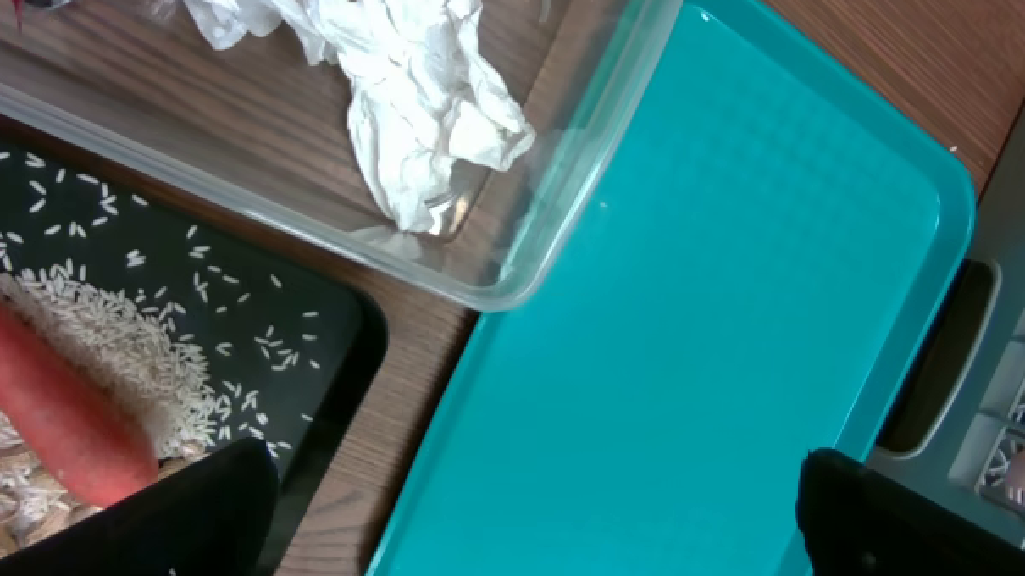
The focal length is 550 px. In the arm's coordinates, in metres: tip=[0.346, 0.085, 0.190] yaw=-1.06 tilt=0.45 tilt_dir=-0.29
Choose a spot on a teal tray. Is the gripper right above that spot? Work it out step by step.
Teal tray: pixel (703, 351)
Going straight down, the gripper lands at: (409, 283)
Error right in the image ~ 0.179 m
Error up in the image ~ -0.050 m
Image right, in the arm's axes = (cos(yaw), sin(yaw)) = (cos(-1.06), sin(-1.06)) = (0.489, -0.872)
Image up, in the arm's axes = (-sin(yaw), cos(yaw)) = (0.872, 0.489)
Move = error right * image right + error up * image up = 0.179 * (0.489, -0.872) + (-0.050) * (0.872, 0.489) = (0.044, -0.181) m
Goal = tip + move = (0.346, 0.085) + (0.044, -0.181) = (0.390, -0.096) m
Distance to move = sqrt(0.044**2 + (-0.181)**2) = 0.186 m
Lined up (within 0.02 m)? 0.186 >= 0.02, so no
